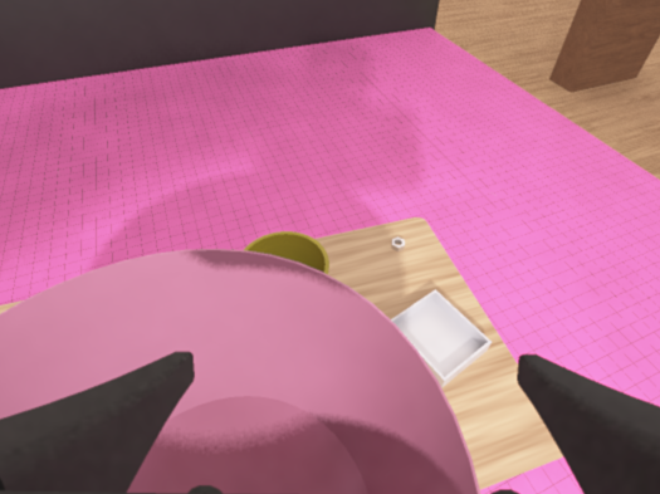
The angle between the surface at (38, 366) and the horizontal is 86 deg.
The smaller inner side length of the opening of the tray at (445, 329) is 51 mm.
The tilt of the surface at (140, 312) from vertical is 4 deg.
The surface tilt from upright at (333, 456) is 90 deg.
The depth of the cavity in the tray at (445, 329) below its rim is 13 mm.
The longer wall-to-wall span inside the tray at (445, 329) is 61 mm.
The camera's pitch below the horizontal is 48 deg.
